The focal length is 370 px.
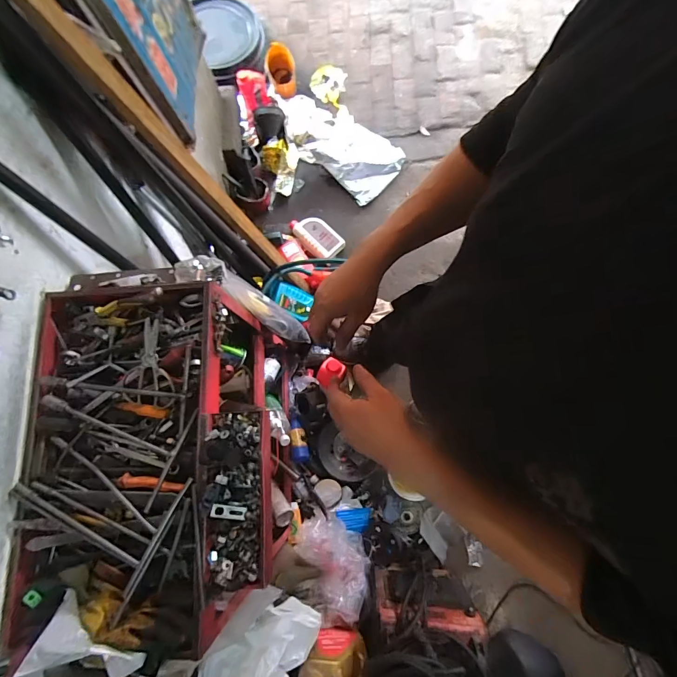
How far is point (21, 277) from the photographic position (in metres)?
0.723

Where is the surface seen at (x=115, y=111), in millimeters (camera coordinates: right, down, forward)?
(-512, -520, 844)

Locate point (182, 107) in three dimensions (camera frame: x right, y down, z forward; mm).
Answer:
(-482, -713, 1137)

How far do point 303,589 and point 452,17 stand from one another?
8.250 feet

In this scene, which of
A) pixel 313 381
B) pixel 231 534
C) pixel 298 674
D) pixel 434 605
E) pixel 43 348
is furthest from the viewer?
pixel 313 381

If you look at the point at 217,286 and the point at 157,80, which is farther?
the point at 157,80

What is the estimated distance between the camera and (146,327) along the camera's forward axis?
27.59 inches

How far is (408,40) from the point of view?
180.0 centimetres

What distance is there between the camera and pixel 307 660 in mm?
971

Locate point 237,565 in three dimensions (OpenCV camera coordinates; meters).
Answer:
(-0.179, 0.402, 0.653)

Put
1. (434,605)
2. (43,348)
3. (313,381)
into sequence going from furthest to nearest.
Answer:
(313,381) > (434,605) > (43,348)

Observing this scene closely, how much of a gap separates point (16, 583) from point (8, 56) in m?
0.977

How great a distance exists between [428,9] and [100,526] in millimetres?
2453

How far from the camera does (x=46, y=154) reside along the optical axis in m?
0.805

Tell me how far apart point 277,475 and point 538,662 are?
100.9cm

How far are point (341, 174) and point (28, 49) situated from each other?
1.072 metres

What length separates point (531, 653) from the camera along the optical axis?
1.175m

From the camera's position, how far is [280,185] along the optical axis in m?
1.657

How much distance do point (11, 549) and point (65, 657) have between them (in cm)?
22.7

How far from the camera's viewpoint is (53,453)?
720 millimetres

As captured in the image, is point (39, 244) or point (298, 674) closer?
point (39, 244)

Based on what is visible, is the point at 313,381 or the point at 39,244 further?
the point at 313,381

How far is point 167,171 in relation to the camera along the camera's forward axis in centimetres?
97.4
